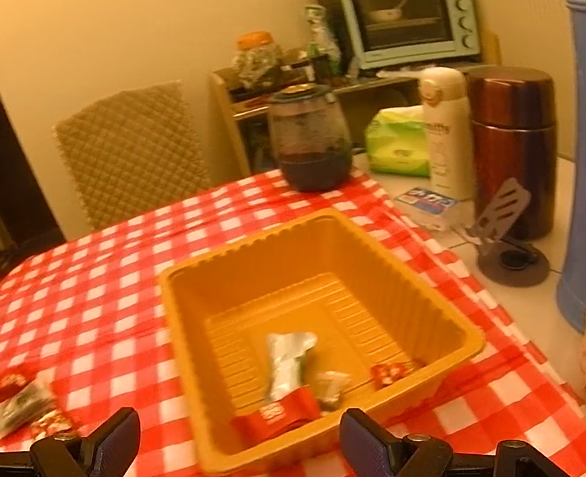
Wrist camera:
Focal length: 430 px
[INFO] depth reading for the white bottle located at (x=447, y=140): 0.56 m
[INFO] the red packet located at (x=283, y=416) range from camera: 0.29 m
[INFO] farther item, the brown flask located at (x=514, y=140) vs the orange plastic tray located at (x=464, y=348): the brown flask
[INFO] the silver-green packet located at (x=288, y=363) vs the dark jar located at (x=309, y=140) nearer: the silver-green packet
